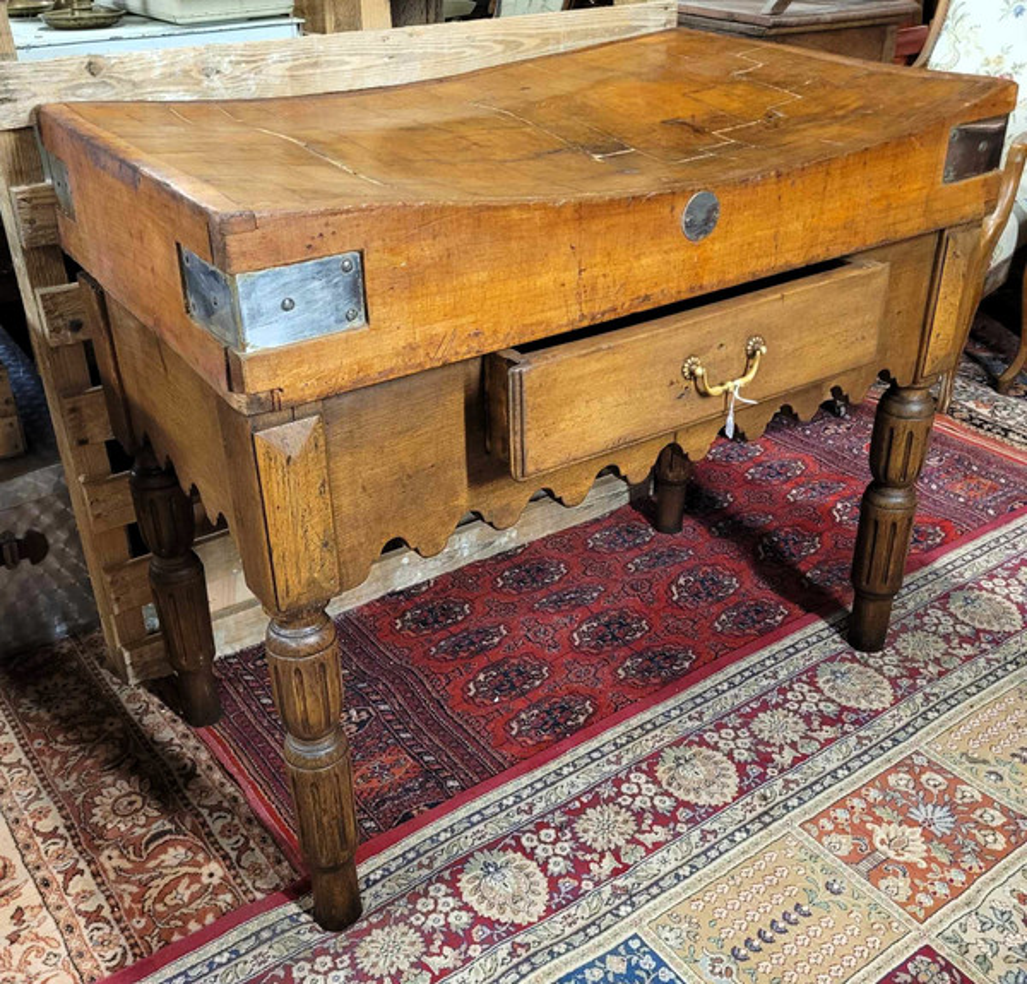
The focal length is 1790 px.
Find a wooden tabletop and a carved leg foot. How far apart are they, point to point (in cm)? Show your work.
Wooden tabletop: pixel (519, 189), depth ≈ 206.4 cm
Carved leg foot: pixel (315, 757), depth ≈ 219.6 cm
Gap across the image ≈ 72.0 cm
Depth gap = 219.6 - 206.4 = 13.2 cm
Total distance = sqrt(gap across the image^2 + depth gap^2) = sqrt(72.0^2 + 13.2^2) = 73.2 cm
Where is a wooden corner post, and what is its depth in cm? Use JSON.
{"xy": [308, 657], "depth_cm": 211.2}
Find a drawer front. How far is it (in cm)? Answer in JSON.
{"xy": [656, 353], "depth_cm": 215.6}
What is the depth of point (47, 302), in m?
2.464
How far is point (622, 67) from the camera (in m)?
2.629
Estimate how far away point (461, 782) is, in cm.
258.7
